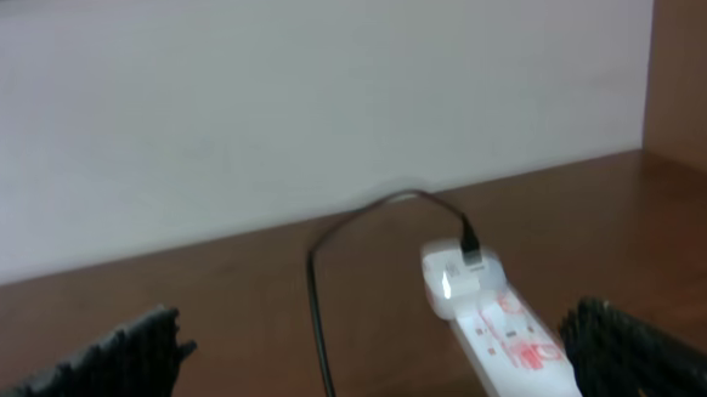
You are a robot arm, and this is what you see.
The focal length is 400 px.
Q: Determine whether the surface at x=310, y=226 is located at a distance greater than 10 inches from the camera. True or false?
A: True
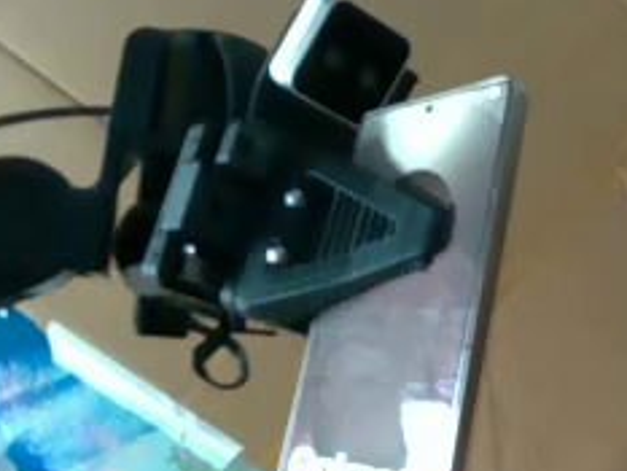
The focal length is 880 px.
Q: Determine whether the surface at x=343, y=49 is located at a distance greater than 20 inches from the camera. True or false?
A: False
